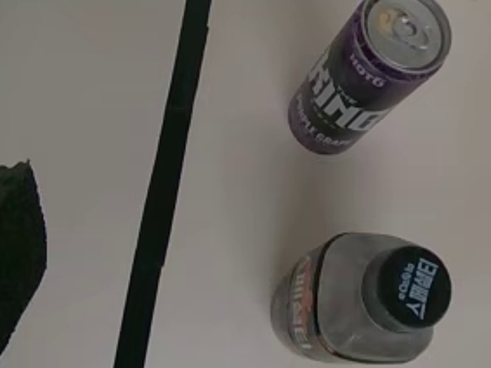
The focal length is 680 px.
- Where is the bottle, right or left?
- right
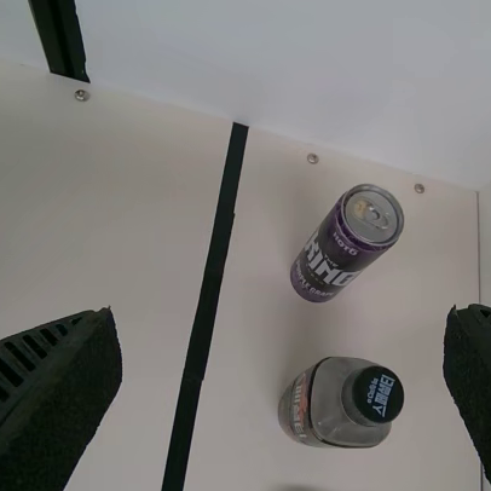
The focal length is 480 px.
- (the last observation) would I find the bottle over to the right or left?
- right
